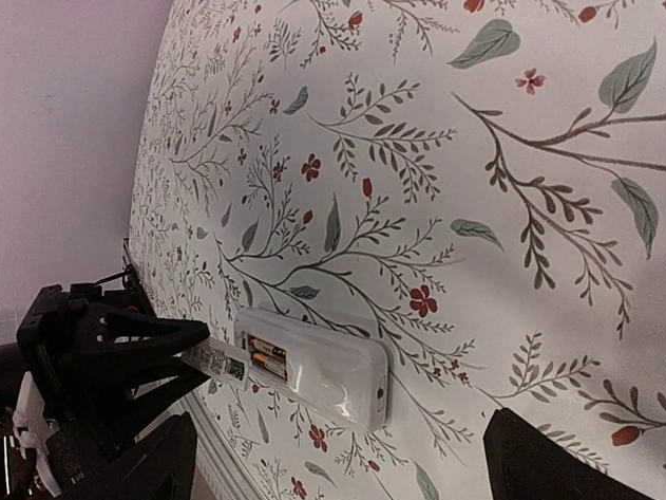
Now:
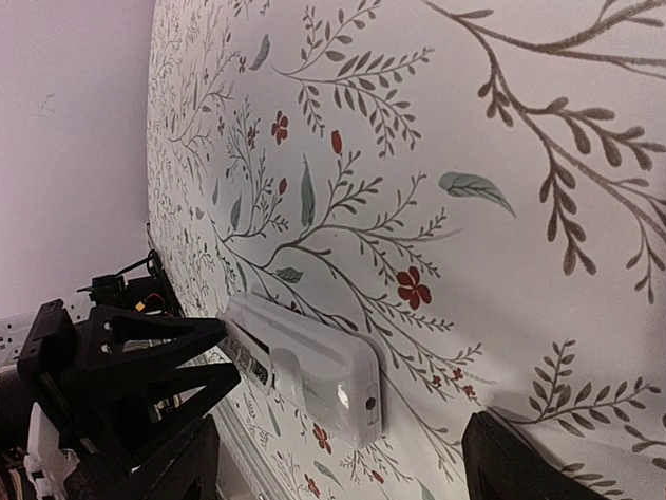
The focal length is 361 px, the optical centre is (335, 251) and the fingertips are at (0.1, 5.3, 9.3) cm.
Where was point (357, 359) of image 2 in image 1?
[374, 355]
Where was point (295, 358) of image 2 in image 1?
[313, 357]
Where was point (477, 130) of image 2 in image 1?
[482, 192]
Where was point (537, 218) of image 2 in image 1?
[518, 252]
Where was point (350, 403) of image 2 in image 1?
[366, 391]
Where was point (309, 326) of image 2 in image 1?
[326, 332]
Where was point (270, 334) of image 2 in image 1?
[287, 339]
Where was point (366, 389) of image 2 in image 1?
[379, 380]
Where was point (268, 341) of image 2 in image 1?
[285, 345]
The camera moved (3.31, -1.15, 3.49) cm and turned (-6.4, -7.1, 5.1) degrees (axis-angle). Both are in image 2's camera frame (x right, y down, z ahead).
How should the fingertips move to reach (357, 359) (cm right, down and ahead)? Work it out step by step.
In image 1: (374, 355)
Lens distortion: small
Corrected for the turn = (374, 355) rotated by (6.4, 7.1, -5.1) degrees = (426, 309)
Disparity in x = 426 − 357 = 69 px
Pixels from centre = 426 − 335 = 91 px
Depth = (focal length × move right − pixels from centre × move ahead) ÷ disparity = (361 × 3.31 − 91 × 3.49) ÷ 69 = (1194.91 − 317.59) ÷ 69 = 877.32 ÷ 69 = 12.7 cm
Right of the camera = (x − centre x) × depth ÷ focal length = (357 − 335) × 12.7 ÷ 361 = 0.8 cm
Down from the camera = (y − centre y) × depth ÷ focal length = (359 − 251) × 12.7 ÷ 361 = 3.8 cm
From the fingertips = (right, down, depth) − fingertips = (0.8, 3.8, 12.7) − (0.1, 5.3, 9.3) = (0.7, -1.5, 3.4) cm
If I closed now, would that point be between the fingertips? no
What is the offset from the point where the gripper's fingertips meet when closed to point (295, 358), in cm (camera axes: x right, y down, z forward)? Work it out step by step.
In image 1: (313, 357)
Lens distortion: small
Corrected for the turn = (313, 357) rotated by (6.4, 7.1, -5.1) degrees = (365, 314)
Disparity in x = 365 − 295 = 70 px
Pixels from centre = 365 − 335 = 30 px
Depth = (focal length × move right − pixels from centre × move ahead) ÷ disparity = (361 × 3.31 − 30 × 3.49) ÷ 70 = (1194.91 − 104.7) ÷ 70 = 1090.21 ÷ 70 = 15.6 cm
Right of the camera ≈ -1.8 cm
Down from the camera ≈ 4.8 cm
From the fingertips = (right, down, depth) − fingertips = (-1.8, 4.8, 15.6) − (0.1, 5.3, 9.3) = (-1.9, -0.5, 6.3) cm
If I closed now, would that point be between the fingertips? no
